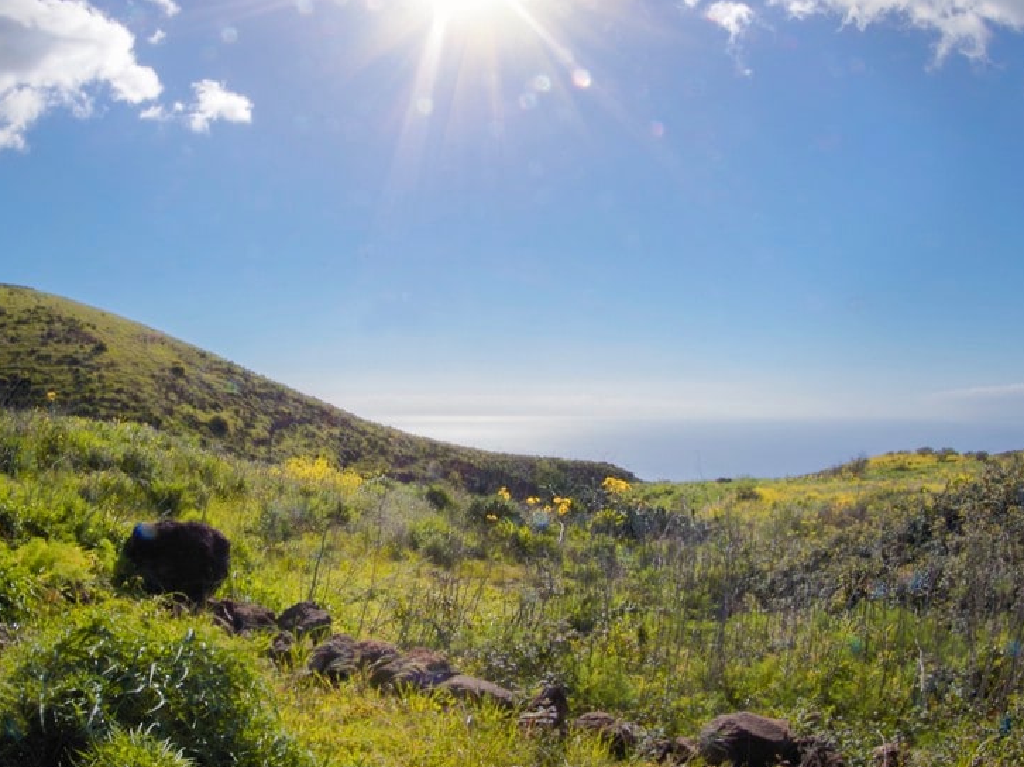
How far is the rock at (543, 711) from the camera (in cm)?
520.7
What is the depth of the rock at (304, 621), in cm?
694.1
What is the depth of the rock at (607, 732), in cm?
520.5
